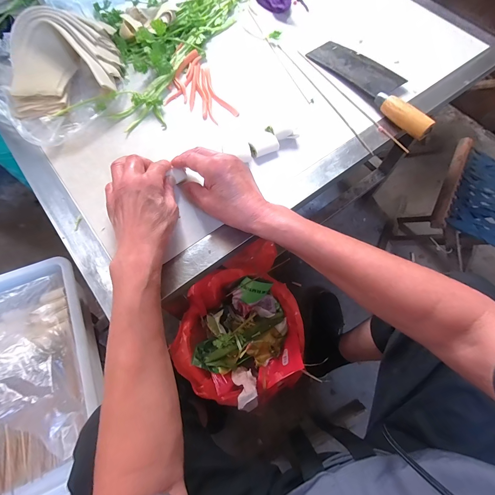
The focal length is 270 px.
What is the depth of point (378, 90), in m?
0.443
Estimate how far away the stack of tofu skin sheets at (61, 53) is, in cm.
41.4
